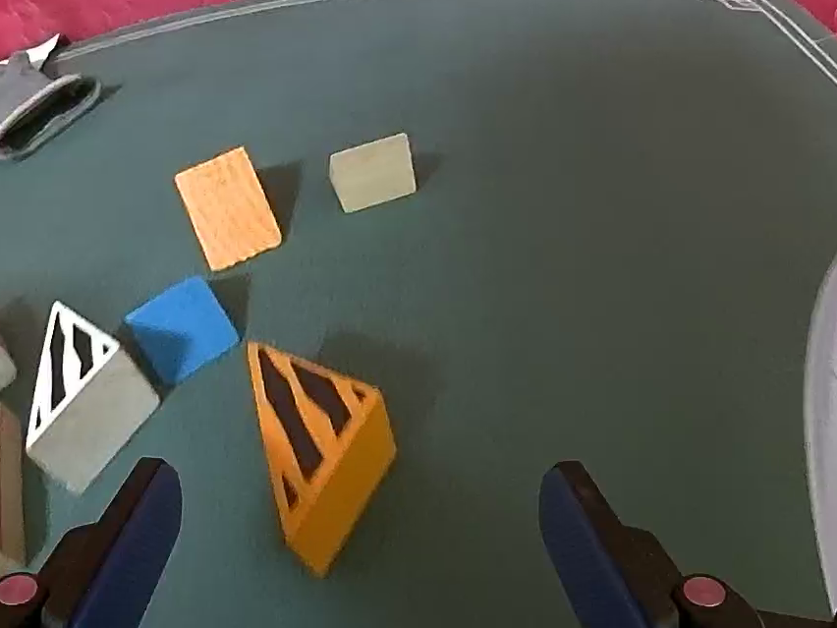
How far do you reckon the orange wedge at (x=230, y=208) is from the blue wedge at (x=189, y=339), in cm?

5.8 centimetres

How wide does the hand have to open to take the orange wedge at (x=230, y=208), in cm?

I'd say 3.0 centimetres.

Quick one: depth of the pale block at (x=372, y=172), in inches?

Roughly 8.8 inches from the viewpoint.

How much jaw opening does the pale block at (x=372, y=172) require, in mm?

I'd say 32 millimetres.

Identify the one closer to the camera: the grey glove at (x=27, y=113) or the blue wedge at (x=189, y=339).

It looks like the blue wedge is nearer.

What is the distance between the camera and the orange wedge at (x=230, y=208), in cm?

Estimated at 22.4 centimetres.

